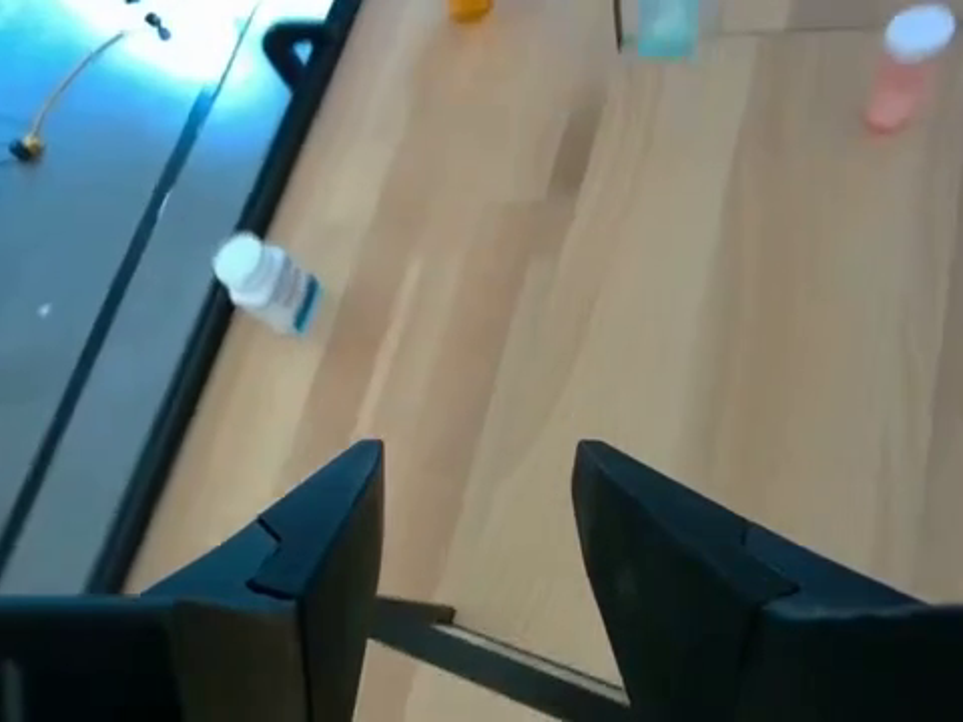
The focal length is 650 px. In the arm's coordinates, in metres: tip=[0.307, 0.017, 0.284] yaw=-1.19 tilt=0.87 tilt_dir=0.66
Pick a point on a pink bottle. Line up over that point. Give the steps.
Pink bottle: pixel (919, 31)
Spot straight below the gripper: (609, 635)
Error right in the picture ≈ 0.191 m
Error up in the picture ≈ 0.255 m
Picture right, in the arm's axes = (cos(yaw), sin(yaw)) = (cos(-1.19), sin(-1.19)) = (0.372, -0.928)
Picture up, in the arm's axes = (-sin(yaw), cos(yaw)) = (0.928, 0.372)
Move = error right · picture right + error up · picture up = 0.191 · (0.372, -0.928) + 0.255 · (0.928, 0.372) = (0.308, -0.082) m
New position = tip + move = (0.307, 0.017) + (0.308, -0.082) = (0.615, -0.065) m
Distance to move = √(0.308² + (-0.082)²) = 0.319 m
Already lined up (within 0.02 m)? 0.319 ≥ 0.02, so no
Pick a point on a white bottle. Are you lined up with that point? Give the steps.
White bottle: pixel (273, 289)
Spot straight below the gripper: (609, 635)
Error right in the picture ≈ -0.199 m
Error up in the picture ≈ 0.233 m
Picture right, in the arm's axes = (cos(yaw), sin(yaw)) = (cos(-1.19), sin(-1.19)) = (0.372, -0.928)
Picture up, in the arm's axes = (-sin(yaw), cos(yaw)) = (0.928, 0.372)
Move = error right · picture right + error up · picture up = -0.199 · (0.372, -0.928) + 0.233 · (0.928, 0.372) = (0.142, 0.271) m
New position = tip + move = (0.307, 0.017) + (0.142, 0.271) = (0.449, 0.288) m
Distance to move = √(0.142² + 0.271²) = 0.306 m
Lined up (within 0.02 m)? 0.306 ≥ 0.02, so no
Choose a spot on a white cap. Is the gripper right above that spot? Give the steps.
White cap: pixel (237, 261)
Spot straight below the gripper: (609, 635)
Error right in the picture ≈ -0.213 m
Error up in the picture ≈ 0.241 m
Picture right, in the arm's axes = (cos(yaw), sin(yaw)) = (cos(-1.19), sin(-1.19)) = (0.372, -0.928)
Picture up, in the arm's axes = (-sin(yaw), cos(yaw)) = (0.928, 0.372)
Move = error right · picture right + error up · picture up = -0.213 · (0.372, -0.928) + 0.241 · (0.928, 0.372) = (0.144, 0.287) m
New position = tip + move = (0.307, 0.017) + (0.144, 0.287) = (0.451, 0.304) m
Distance to move = √(0.144² + 0.287²) = 0.321 m
Lined up (within 0.02 m)? 0.321 ≥ 0.02, so no
